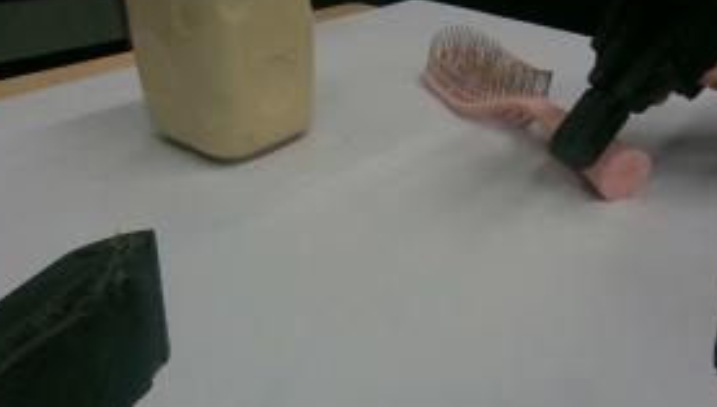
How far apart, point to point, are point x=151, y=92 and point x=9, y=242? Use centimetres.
Close to 11.6 centimetres.
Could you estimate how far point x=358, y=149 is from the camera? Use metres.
The depth is 0.354 metres.
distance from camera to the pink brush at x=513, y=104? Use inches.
Somewhere near 15.3 inches.
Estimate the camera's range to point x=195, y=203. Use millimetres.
That's 295 millimetres.
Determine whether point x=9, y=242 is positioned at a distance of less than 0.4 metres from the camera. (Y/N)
Y
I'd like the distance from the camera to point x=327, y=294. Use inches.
Depth: 9.3 inches.
